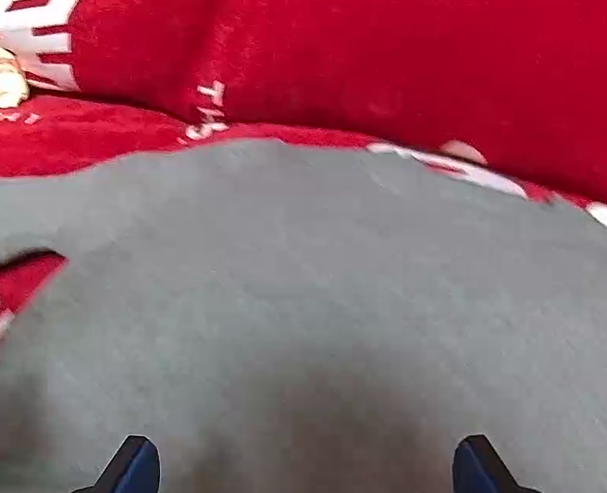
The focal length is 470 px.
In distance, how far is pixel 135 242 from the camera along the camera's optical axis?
268 millimetres

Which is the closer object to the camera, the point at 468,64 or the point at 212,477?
the point at 212,477

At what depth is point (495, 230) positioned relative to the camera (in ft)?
0.980

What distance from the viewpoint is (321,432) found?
174 mm

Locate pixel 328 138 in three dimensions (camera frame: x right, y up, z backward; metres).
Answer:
(0.022, 0.096, -0.415)

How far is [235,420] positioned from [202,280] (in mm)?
88

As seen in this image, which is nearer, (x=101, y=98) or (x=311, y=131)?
(x=311, y=131)

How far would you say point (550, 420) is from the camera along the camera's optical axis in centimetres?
17.7

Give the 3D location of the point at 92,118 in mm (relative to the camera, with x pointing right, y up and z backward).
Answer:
(-234, 151, -484)

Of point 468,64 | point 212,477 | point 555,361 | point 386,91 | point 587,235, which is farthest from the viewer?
point 386,91

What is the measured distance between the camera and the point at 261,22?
39.7 cm

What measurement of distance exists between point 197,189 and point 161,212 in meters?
0.037

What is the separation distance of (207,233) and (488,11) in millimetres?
267

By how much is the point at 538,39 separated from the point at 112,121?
421mm

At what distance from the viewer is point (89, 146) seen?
1.420ft

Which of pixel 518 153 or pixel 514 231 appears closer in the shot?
pixel 514 231

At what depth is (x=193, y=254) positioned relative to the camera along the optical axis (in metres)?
0.260

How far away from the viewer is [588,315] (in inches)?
9.10

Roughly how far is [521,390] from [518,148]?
0.246m

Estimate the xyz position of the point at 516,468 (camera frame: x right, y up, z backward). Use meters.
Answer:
(0.086, -0.085, -0.159)

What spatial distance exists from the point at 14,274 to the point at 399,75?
1.078ft

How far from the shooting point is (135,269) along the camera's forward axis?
0.808 ft

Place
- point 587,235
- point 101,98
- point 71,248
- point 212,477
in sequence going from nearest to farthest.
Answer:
point 212,477, point 71,248, point 587,235, point 101,98
